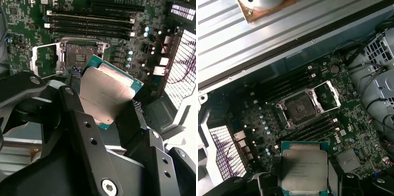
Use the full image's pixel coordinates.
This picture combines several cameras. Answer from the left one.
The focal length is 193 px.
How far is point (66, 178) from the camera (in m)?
0.067
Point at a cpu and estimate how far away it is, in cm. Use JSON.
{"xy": [110, 91], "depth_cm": 14.2}
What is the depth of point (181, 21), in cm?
27.8
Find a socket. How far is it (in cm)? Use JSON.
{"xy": [78, 54], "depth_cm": 36.8}
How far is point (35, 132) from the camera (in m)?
0.311
